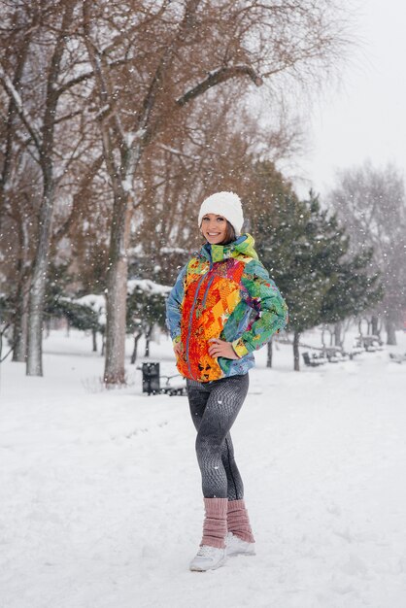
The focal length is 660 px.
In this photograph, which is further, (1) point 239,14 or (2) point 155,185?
(2) point 155,185

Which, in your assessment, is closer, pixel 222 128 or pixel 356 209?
pixel 222 128

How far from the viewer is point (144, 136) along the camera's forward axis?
14.6m

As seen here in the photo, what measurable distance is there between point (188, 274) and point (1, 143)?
48.8ft

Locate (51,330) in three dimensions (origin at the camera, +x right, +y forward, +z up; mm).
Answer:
(-18342, 79875, -3244)

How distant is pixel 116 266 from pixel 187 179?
313 cm

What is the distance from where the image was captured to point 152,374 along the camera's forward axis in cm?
1331

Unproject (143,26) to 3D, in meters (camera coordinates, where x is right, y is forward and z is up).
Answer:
(-1.14, 12.56, 5.30)

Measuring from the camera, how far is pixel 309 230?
30.5m

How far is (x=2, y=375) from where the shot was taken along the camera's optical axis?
609 inches

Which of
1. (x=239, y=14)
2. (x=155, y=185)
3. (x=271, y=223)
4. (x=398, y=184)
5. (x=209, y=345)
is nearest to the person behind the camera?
(x=209, y=345)

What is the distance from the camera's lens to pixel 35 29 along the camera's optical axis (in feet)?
39.9

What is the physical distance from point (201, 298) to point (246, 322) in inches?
10.9

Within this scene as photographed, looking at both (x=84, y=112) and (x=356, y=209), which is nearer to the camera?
(x=84, y=112)

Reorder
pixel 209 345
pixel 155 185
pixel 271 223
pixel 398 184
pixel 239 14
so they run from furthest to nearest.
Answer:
pixel 398 184, pixel 271 223, pixel 155 185, pixel 239 14, pixel 209 345

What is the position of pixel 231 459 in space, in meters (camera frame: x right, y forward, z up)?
(0.16, 3.69, -0.88)

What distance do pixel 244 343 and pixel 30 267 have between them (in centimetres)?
1837

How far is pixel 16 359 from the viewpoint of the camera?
23.6 meters

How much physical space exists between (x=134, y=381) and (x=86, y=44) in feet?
25.9

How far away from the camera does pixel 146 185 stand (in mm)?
15383

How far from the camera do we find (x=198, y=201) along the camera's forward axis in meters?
17.3

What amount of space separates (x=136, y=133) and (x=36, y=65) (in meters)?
4.13

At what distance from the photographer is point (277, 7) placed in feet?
42.9
